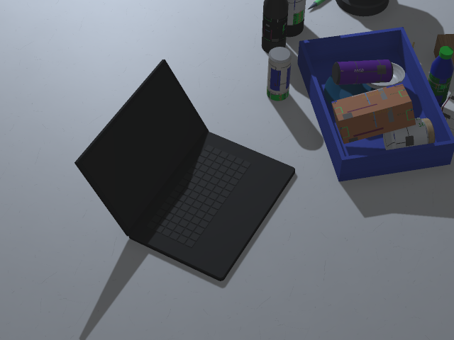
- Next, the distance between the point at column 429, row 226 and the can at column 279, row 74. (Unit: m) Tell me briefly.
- Around 0.49 metres.
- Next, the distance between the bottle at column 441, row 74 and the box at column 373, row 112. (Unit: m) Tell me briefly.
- Around 0.22 metres.
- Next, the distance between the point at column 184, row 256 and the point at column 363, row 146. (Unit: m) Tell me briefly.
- Around 0.51 metres.
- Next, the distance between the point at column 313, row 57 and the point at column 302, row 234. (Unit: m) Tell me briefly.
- Around 0.52 metres.
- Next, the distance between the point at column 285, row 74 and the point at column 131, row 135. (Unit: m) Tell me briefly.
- Around 0.41 metres.
